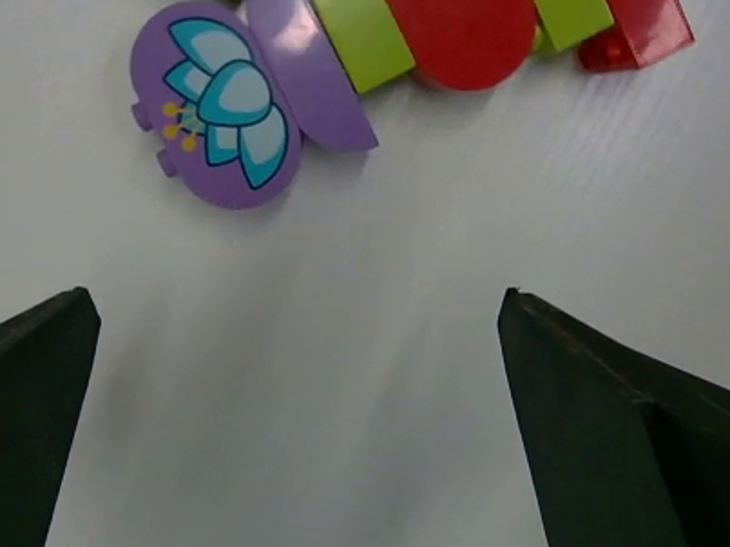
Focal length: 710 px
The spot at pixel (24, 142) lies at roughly 22.9 centimeters from the camera.
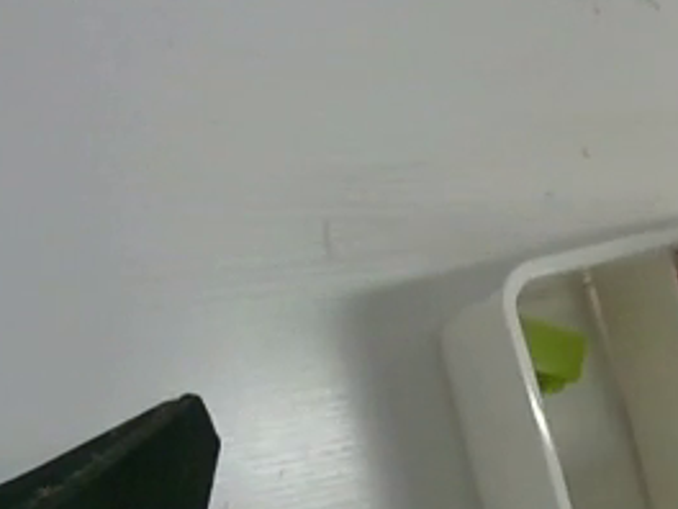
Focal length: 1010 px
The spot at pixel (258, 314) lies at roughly 40.0 centimeters from the camera.
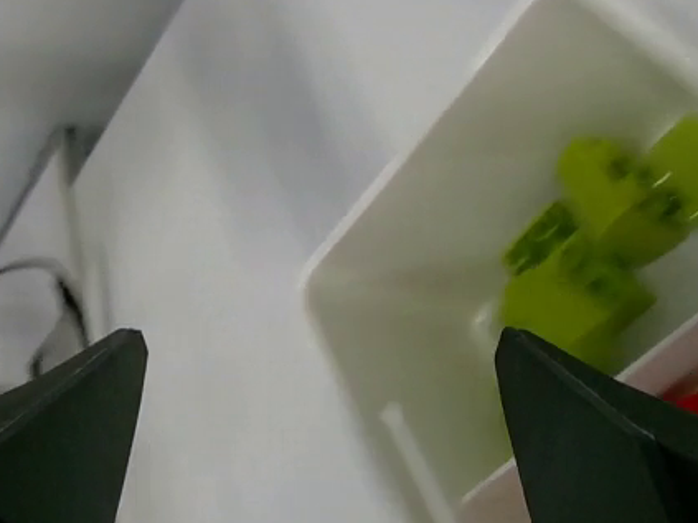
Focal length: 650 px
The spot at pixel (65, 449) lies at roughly 10.2 centimeters from the camera.
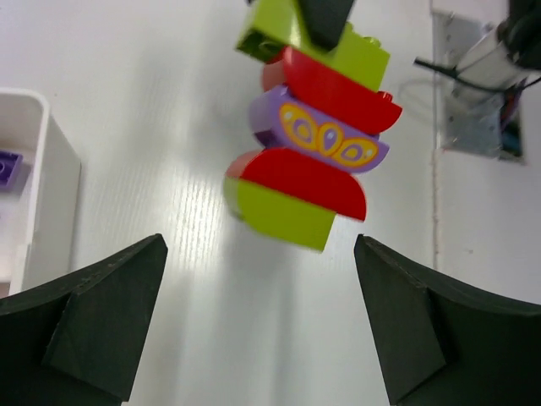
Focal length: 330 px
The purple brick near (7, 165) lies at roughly 28.6 centimeters from the camera.
